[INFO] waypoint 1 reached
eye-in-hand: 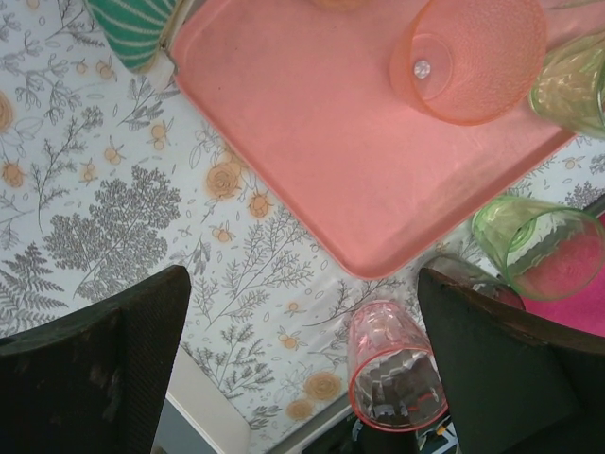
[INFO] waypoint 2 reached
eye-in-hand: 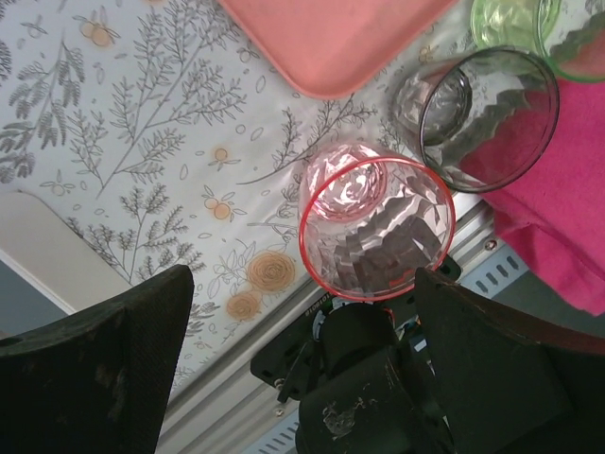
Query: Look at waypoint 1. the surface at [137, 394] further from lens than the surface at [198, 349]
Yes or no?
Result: No.
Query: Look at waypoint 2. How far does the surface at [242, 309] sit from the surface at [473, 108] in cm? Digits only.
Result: 23.6
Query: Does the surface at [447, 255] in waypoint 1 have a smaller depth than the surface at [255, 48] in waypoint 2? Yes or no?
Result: No.
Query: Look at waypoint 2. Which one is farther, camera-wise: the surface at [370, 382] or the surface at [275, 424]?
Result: surface at [275, 424]
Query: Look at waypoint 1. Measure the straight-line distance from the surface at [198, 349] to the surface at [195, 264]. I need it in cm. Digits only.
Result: 9.7
